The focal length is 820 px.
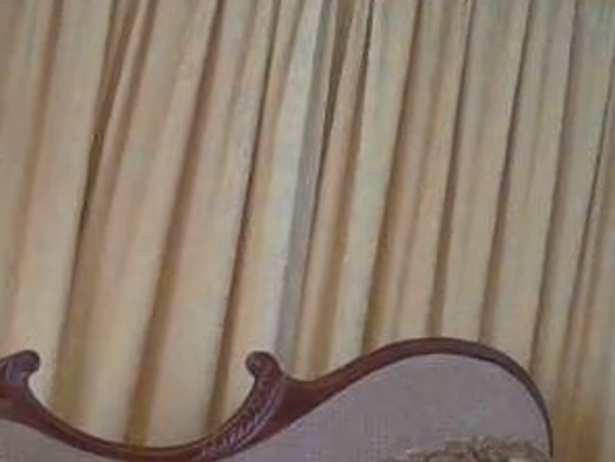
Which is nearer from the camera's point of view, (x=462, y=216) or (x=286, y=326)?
(x=286, y=326)

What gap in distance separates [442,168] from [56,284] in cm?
129.0

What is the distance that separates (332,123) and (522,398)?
1034 mm

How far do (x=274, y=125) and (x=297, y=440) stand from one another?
3.369 ft

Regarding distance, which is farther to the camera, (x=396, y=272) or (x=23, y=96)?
(x=396, y=272)

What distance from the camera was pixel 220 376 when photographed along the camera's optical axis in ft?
7.923

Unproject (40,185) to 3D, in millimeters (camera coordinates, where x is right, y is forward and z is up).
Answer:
(-774, 2313, 135)

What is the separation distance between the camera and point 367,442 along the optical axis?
193.5cm

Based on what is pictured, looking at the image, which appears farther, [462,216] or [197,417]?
[462,216]

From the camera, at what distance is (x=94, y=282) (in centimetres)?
236.0

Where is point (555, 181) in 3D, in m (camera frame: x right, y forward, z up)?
(0.808, 2.861, 0.157)

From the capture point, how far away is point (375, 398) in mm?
2007

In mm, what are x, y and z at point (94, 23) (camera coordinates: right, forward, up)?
(-624, 2385, 604)

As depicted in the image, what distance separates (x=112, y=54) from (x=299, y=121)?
0.592 metres

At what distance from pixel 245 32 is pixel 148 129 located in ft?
1.394

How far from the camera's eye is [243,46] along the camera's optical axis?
254.2 centimetres

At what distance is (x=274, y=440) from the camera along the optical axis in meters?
1.932

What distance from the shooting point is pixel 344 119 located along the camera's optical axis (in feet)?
8.709

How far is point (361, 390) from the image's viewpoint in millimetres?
2017

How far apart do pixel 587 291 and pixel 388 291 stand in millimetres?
728

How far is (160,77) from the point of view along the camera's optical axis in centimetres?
246.6
